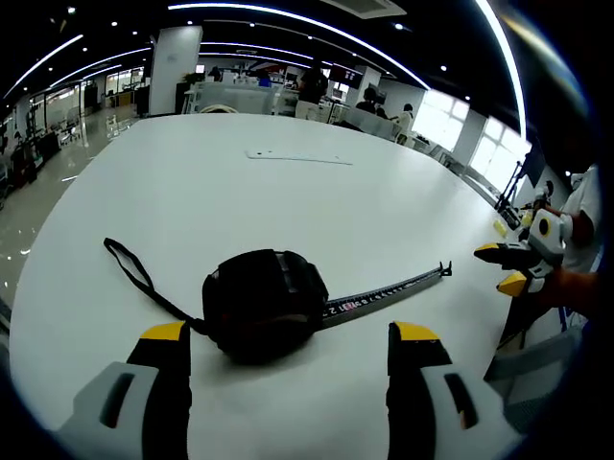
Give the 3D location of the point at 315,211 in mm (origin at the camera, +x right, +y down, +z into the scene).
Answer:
(25, -37, 314)

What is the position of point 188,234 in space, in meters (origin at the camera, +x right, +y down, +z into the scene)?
(-0.133, -0.001, 0.218)

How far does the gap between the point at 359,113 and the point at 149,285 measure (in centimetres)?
194.6

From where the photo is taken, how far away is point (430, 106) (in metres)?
4.23

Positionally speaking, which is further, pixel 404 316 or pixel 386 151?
pixel 386 151

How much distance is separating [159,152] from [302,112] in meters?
2.70

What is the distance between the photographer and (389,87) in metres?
5.13

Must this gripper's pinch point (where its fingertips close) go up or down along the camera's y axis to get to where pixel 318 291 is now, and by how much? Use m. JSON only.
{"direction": "up", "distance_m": 0.023}

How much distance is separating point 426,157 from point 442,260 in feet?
4.75

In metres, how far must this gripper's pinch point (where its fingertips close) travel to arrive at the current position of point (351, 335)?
0.08

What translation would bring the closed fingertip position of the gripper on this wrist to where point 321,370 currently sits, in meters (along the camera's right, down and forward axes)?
(0.016, 0.057, 0.027)

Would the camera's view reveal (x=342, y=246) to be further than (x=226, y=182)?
No

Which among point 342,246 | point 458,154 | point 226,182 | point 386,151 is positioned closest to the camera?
point 342,246

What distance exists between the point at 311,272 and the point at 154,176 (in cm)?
34.4

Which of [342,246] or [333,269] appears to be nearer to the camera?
[333,269]

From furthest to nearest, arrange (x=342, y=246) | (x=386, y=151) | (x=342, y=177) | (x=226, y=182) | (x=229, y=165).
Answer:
(x=386, y=151), (x=342, y=177), (x=229, y=165), (x=226, y=182), (x=342, y=246)

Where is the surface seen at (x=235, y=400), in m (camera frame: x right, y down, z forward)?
(-0.048, 0.125, 0.109)

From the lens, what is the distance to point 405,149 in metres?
1.17

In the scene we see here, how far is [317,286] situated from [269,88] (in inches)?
47.51

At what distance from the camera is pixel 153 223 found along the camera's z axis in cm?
21.4

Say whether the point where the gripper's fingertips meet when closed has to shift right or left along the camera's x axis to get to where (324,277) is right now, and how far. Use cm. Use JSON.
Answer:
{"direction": "right", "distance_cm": 2.5}

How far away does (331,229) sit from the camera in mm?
290

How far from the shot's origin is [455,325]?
0.650ft

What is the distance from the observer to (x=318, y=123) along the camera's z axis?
97.5 centimetres

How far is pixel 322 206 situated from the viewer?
33.1 centimetres

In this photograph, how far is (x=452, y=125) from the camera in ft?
12.52

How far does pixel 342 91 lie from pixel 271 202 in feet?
12.12
